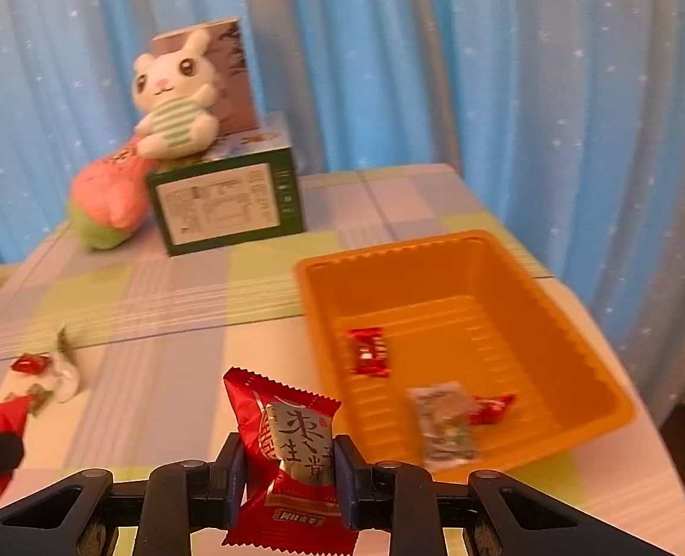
What's the camera depth reading for the surface at column 352, row 505 in meters? A rough figure will do. Digits only.

0.09

Please tell me the depth of the surface at column 309, row 99 as seen from the camera. In meters, please. A rough figure will do. Digits only.

0.78

Where along the depth axis is the surface at column 607, row 289, counting from the camera in meters? A rough figure will do. Digits only.

1.00

At what distance from the camera does the surface at column 414, row 519 appear in meters? A rough figure will do. Digits only.

0.07

Could you check which is nearer to the camera, the surface at column 207, row 542 or the surface at column 655, row 247?

surface at column 207, row 542

Say the depth of the surface at column 296, row 423. In meters, please. A rough figure will do. Digits only.

0.13

Say how far the surface at column 655, row 247 is from the surface at column 309, row 99. In meters, please. A rough figure will do. Digits only.

0.84

